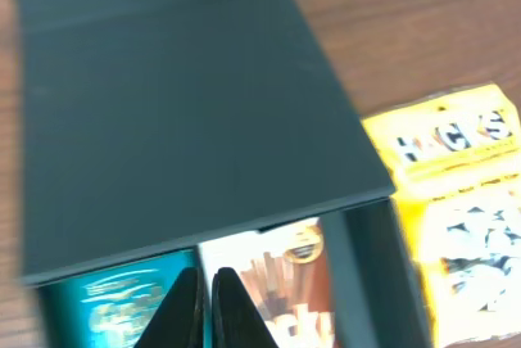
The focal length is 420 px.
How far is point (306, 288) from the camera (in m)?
0.260
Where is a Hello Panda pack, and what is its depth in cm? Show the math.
Location: (449, 141)
Opposite edges: (434, 97), (510, 334)
Apparent size = sqrt((510 - 434)^2 + (334 - 97)^2) = 249 px
Physical size: about 16.8 cm
Distance from the camera = focal length * physical size / apparent size = 420 * 16.8 / 249 = 28.3 cm
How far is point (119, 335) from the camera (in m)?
0.235
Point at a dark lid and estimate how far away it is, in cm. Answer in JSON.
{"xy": [195, 140], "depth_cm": 24.1}
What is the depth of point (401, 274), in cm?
22.5
